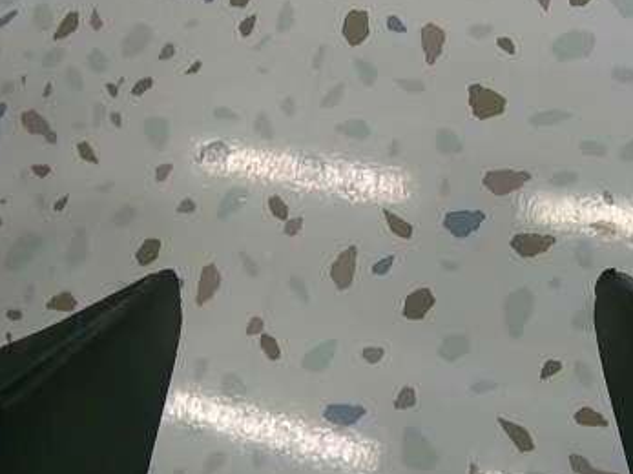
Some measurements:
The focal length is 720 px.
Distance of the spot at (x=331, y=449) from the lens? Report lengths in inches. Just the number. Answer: 13.0
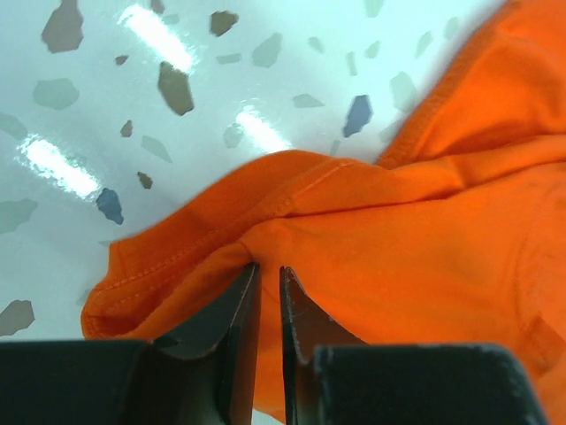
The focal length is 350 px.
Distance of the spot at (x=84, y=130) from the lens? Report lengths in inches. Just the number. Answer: 5.3
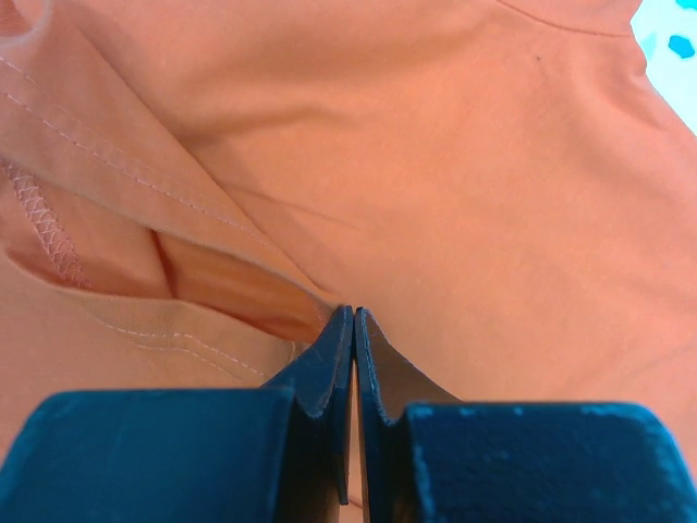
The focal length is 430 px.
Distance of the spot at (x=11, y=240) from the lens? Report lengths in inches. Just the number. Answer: 5.4
